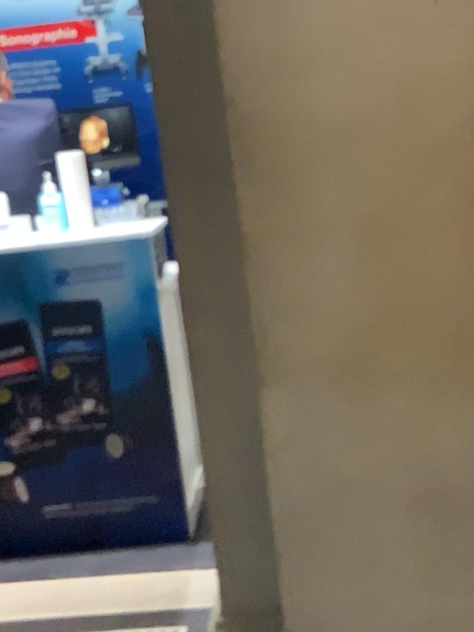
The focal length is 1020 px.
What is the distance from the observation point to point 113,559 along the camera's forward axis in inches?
139

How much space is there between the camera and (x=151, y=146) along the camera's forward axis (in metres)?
2.37

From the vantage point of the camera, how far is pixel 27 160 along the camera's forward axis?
375 cm

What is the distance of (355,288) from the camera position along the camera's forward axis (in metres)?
2.08

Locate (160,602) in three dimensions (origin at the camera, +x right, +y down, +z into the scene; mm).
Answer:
(-240, 900, 3183)

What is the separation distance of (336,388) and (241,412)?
1.01 ft

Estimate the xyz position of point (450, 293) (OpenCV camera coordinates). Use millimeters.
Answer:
(430, -45, 2059)

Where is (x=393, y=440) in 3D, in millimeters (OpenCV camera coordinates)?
(329, 262, 2137)

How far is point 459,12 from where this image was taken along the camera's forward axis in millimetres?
1947

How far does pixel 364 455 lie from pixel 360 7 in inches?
35.2

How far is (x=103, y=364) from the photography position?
3520mm

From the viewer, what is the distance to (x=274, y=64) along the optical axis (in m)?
2.00

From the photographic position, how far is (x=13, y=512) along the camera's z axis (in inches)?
143

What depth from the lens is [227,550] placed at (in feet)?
8.04

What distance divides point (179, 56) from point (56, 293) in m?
1.42
